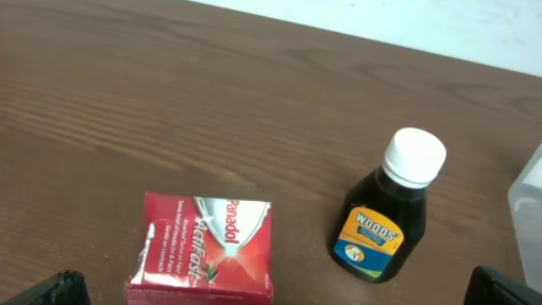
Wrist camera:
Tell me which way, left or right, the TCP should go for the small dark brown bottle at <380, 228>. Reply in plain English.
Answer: Horizontally, the small dark brown bottle at <380, 228> is offset from the gripper to the right.
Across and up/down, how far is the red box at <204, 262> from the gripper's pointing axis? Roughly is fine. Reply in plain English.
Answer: Aligning the claw with the red box at <204, 262> in the gripper's frame takes 0.04 meters to the left and 0.09 meters down.
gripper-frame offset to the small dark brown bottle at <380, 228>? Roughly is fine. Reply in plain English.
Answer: The hand-frame displacement from the fingertips to the small dark brown bottle at <380, 228> is 0.07 meters to the right, 0.08 meters down and 0.13 meters forward.
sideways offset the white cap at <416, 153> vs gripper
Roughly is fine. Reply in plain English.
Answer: In the left-right direction, the white cap at <416, 153> is displaced from the claw by 0.08 meters to the right.
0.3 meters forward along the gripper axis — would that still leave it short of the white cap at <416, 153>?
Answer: no
